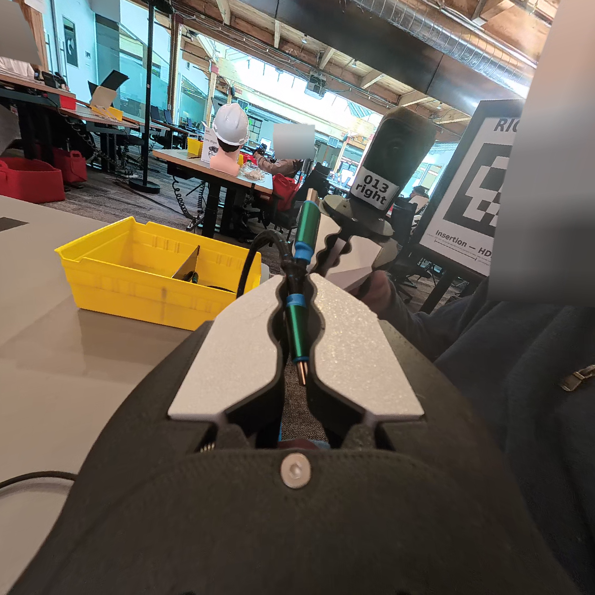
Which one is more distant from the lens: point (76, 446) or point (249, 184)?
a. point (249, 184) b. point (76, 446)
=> a
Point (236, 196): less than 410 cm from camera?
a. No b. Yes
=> b
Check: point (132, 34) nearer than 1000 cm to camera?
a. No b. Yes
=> b
